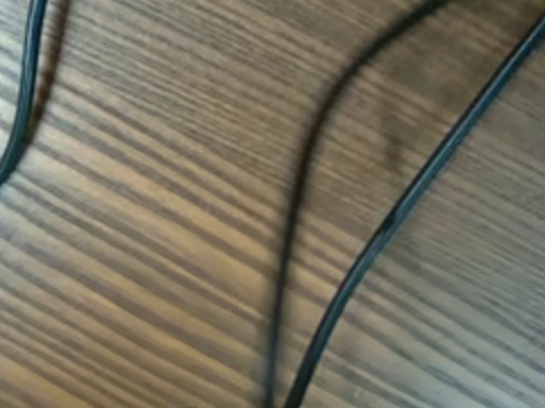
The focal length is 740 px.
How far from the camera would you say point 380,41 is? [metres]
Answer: 0.163
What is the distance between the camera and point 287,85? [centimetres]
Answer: 16.9
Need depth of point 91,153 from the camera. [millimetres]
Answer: 181
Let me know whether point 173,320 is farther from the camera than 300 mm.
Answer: No.
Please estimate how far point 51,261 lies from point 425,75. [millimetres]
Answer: 108
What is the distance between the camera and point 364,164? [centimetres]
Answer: 17.6
